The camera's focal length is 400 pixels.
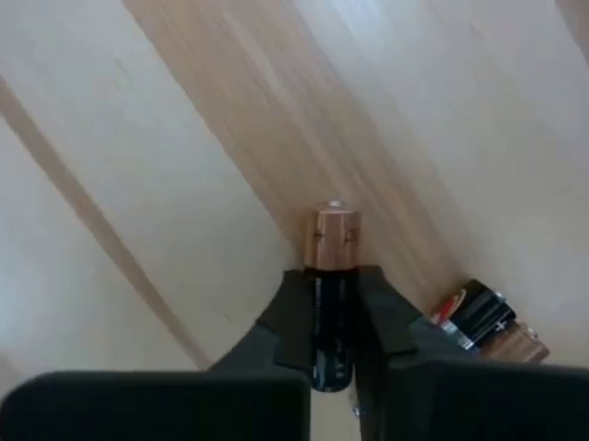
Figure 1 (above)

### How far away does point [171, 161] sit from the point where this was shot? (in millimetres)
93

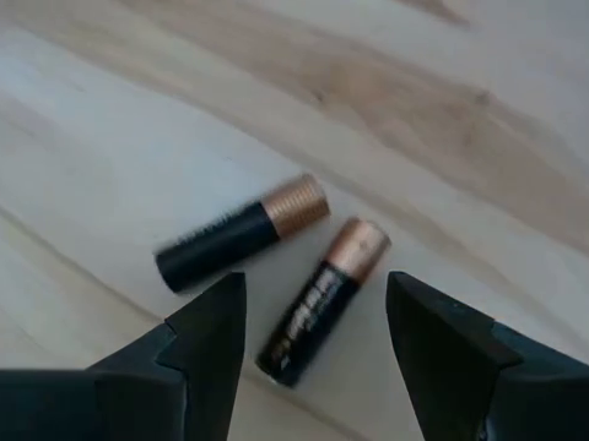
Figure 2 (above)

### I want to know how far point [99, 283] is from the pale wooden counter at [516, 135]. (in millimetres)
135

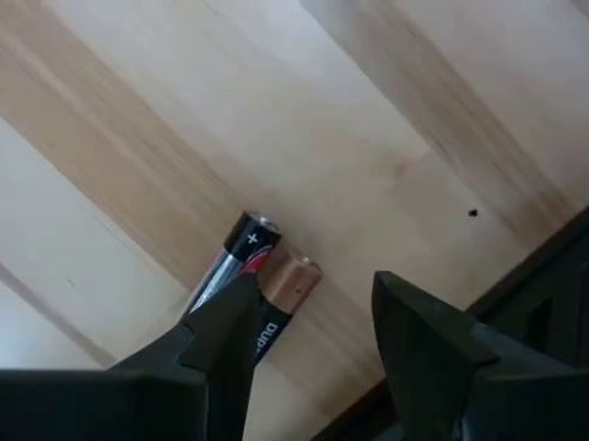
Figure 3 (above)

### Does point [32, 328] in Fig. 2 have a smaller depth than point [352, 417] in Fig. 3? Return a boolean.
True

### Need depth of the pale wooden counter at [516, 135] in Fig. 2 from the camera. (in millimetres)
126

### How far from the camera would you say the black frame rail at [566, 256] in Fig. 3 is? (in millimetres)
123

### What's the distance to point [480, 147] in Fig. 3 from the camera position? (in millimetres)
121

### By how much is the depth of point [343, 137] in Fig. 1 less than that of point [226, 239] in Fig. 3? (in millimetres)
28

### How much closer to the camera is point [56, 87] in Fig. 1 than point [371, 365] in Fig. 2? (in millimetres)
24

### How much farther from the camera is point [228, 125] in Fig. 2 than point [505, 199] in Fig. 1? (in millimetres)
26

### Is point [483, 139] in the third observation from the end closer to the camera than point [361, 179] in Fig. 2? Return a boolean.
True

